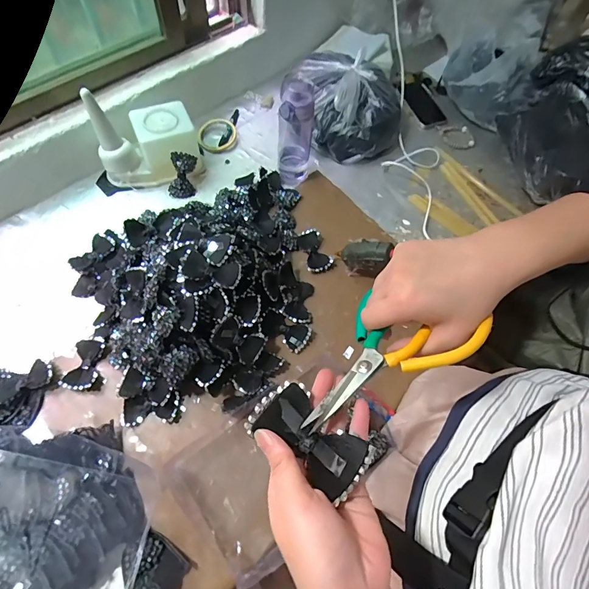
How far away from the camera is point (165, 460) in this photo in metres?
0.61

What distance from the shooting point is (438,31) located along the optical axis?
1.08m

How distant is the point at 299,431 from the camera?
11.57 inches

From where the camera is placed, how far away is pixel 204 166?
0.88 metres

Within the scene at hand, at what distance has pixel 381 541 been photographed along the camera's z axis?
25.0 cm

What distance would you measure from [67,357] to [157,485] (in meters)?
0.27

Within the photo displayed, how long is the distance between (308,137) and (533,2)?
73.5 centimetres

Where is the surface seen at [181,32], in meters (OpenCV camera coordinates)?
(-0.250, -0.581, 0.849)

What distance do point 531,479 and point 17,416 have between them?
699 mm

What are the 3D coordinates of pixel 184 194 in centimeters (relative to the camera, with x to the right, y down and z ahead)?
(-24.2, -21.9, 83.7)

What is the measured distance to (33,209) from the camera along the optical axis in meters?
0.80

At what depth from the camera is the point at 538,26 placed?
3.284ft

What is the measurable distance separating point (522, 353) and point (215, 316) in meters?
1.09

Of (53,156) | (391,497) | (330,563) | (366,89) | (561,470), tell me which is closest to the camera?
(330,563)

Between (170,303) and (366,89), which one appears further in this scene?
(366,89)

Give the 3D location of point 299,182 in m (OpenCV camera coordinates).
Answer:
(0.010, -0.254, 0.867)

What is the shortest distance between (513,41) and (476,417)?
0.99 meters

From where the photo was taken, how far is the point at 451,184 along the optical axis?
89.4cm

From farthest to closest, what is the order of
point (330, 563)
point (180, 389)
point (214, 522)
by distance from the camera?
point (180, 389) → point (214, 522) → point (330, 563)

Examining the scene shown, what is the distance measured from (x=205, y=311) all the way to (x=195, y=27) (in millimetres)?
682

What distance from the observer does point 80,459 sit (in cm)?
55.3

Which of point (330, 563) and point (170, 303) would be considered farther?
point (170, 303)

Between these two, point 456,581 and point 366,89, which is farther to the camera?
point 366,89
